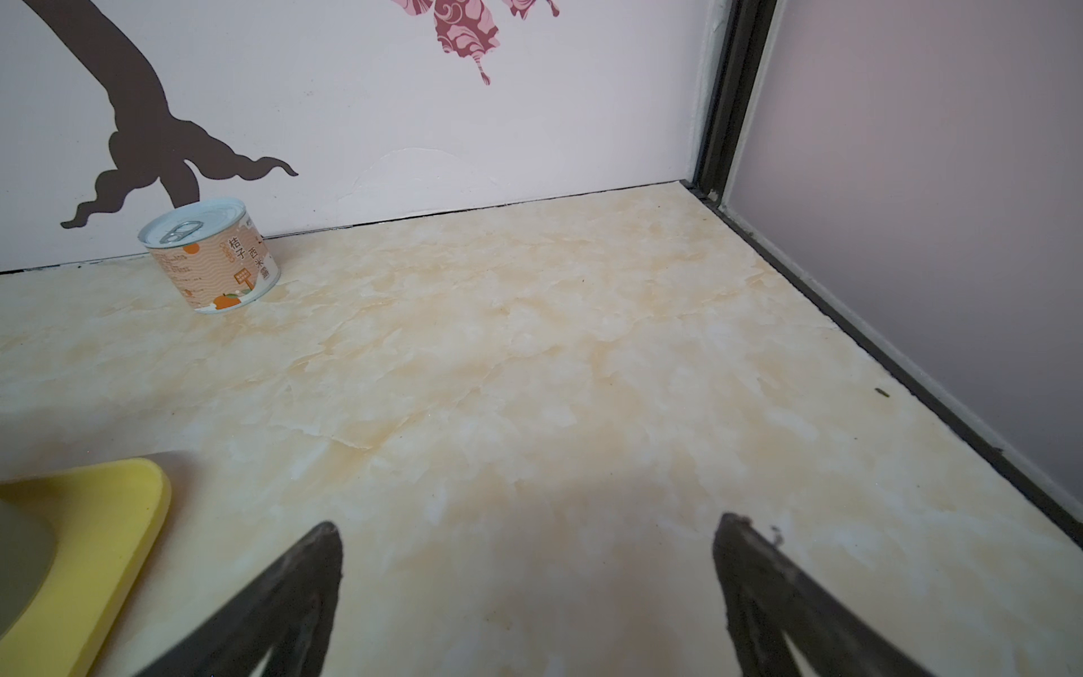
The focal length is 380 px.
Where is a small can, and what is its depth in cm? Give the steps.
Position in the image: (210, 258)
Edges: (183, 206), (237, 307)
Apparent size = sqrt((237 - 183)^2 + (307 - 206)^2) = 115 px
Actual size ≈ 9.1 cm
Distance = focal length * actual size / apparent size = 380 * 9.1 / 115 = 30.1 cm
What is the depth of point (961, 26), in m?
0.234
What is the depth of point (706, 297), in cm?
29.3
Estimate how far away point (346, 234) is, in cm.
40.7
